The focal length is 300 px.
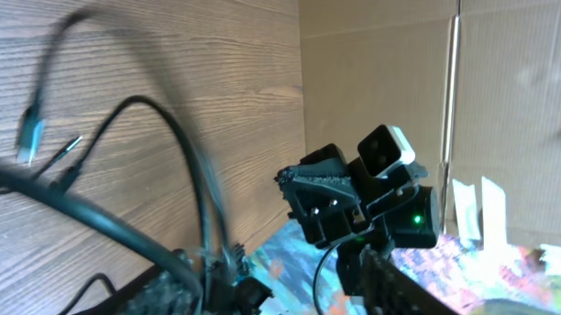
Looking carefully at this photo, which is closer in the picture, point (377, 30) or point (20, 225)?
point (20, 225)

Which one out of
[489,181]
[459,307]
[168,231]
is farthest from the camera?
[459,307]

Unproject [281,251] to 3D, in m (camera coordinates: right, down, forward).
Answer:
(0.005, 0.394, 1.245)

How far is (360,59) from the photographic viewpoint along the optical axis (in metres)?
0.87

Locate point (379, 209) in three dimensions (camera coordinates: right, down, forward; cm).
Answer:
(10.7, 5.6, 32.4)

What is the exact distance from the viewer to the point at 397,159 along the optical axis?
11.01 inches

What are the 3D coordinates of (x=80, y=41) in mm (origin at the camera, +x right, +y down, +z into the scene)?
(-279, -161, 411)

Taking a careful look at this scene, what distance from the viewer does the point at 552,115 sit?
0.69 m

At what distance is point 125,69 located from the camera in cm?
46.9

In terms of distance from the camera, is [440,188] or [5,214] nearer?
[5,214]

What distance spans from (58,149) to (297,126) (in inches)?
27.03

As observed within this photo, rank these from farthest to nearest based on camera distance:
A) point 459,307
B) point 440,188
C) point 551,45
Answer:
point 459,307
point 440,188
point 551,45

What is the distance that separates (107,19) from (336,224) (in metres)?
0.44

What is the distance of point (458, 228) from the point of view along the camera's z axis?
2.871ft

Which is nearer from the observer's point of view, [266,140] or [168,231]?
[168,231]

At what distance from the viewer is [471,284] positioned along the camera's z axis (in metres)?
0.91

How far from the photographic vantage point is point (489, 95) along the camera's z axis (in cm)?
74.1

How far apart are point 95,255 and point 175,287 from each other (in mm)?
463

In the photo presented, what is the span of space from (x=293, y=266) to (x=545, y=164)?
2.917 feet

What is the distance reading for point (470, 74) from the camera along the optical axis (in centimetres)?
74.6

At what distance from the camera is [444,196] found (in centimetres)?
86.8

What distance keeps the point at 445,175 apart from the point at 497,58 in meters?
0.32

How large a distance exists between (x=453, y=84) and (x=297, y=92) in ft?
1.44
